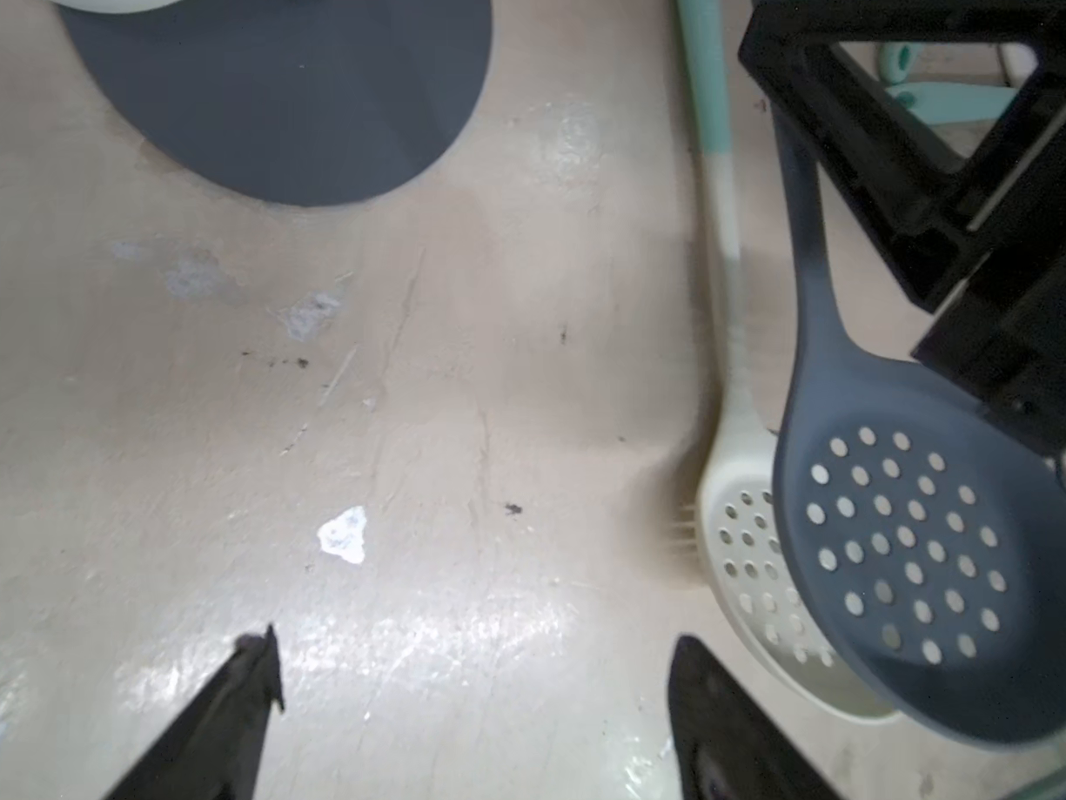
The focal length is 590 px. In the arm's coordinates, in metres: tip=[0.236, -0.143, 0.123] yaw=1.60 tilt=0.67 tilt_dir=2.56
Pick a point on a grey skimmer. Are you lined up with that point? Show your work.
Grey skimmer: at (934, 547)
Where the gripper would land if lowered vertically: (340, 517)
Gap right in the image ~ 0.149 m
Gap up in the image ~ -0.003 m
Image right, in the arm's axes = (cos(yaw), sin(yaw)) = (cos(1.60), sin(1.60)) = (-0.029, 1.000)
Image up, in the arm's axes = (-sin(yaw), cos(yaw)) = (-1.000, -0.029)
Move = gap right * image right + gap up * image up = 0.149 * (-0.029, 1.000) + (-0.003) * (-1.000, -0.029) = (-0.001, 0.149) m
New position = tip + move = (0.236, -0.143) + (-0.001, 0.149) = (0.235, 0.006) m
Distance to move = sqrt((-0.001)**2 + 0.149**2) = 0.149 m
Lined up (within 0.02 m)? 0.149 >= 0.02, so no
